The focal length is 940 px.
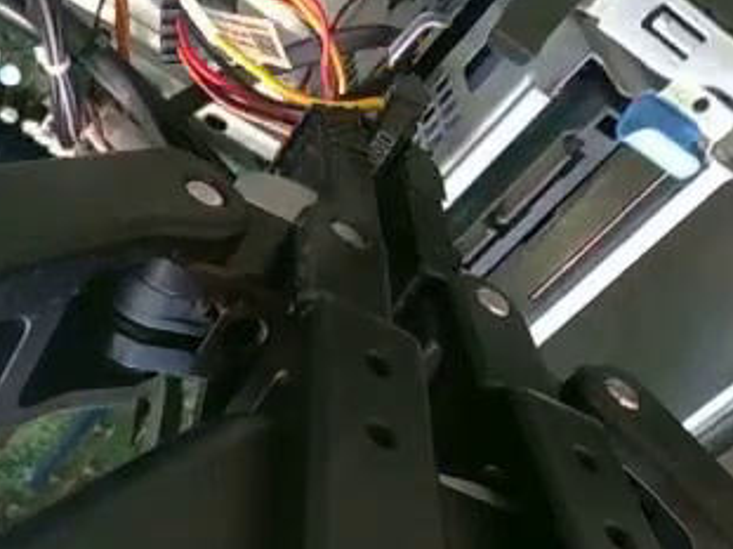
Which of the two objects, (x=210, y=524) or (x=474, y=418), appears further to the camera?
(x=474, y=418)

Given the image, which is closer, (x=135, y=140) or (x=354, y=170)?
(x=354, y=170)

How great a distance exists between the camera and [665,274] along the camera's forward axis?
0.284m

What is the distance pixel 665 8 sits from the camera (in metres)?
0.158

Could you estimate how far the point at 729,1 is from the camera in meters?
0.154

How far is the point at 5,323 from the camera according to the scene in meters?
0.090

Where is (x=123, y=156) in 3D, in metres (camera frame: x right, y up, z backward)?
(-0.029, 0.014, -0.109)

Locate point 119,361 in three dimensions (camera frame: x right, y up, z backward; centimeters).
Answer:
(-2.8, -1.0, -10.6)

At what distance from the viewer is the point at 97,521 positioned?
0.224 ft

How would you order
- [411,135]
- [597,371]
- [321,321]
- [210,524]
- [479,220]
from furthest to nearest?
[479,220] > [411,135] > [597,371] > [321,321] > [210,524]

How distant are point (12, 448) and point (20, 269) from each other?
15.17 inches

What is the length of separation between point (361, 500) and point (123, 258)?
0.133 ft

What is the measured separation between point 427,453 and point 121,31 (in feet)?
0.807

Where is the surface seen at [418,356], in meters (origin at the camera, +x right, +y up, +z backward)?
(0.005, -0.008, -0.097)

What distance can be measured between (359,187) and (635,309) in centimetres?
17.4

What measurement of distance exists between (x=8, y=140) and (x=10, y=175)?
0.247 m

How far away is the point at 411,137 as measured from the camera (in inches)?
6.28

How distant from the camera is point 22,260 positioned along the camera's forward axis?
0.278 ft

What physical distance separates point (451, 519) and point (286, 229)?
46 millimetres

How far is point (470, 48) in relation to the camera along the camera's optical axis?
0.230 meters

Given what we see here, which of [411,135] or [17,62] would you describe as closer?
[411,135]

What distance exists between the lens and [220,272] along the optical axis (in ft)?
0.360

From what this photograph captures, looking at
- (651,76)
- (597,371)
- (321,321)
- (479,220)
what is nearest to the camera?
(321,321)
